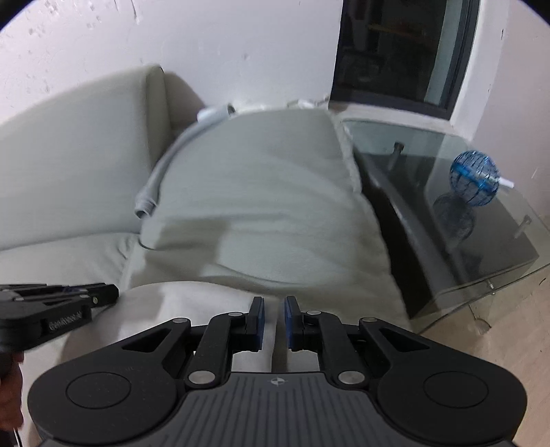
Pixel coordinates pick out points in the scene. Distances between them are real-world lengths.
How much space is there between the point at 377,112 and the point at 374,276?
21.16 inches

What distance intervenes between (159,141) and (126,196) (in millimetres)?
103

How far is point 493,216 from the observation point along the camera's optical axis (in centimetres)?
34.8

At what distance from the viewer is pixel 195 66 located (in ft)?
1.199

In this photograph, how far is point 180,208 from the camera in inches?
10.97

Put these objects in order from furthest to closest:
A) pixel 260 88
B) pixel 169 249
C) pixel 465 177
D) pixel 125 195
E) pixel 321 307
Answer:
1. pixel 260 88
2. pixel 125 195
3. pixel 465 177
4. pixel 169 249
5. pixel 321 307

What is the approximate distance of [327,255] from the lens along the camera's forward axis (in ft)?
0.692

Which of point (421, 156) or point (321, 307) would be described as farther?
point (421, 156)

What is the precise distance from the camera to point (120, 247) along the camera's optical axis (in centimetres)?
33.1

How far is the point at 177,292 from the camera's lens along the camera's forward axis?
162mm

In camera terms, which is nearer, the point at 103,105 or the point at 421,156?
the point at 103,105

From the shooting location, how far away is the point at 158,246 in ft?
0.859

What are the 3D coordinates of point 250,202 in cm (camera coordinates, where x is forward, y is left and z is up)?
(24.9, 3.0, 3.7)

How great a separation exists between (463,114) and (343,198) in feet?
2.242

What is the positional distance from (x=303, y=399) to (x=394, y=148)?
520 mm

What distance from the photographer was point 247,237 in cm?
22.9

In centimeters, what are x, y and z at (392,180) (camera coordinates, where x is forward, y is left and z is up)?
(39.2, -18.7, 10.0)
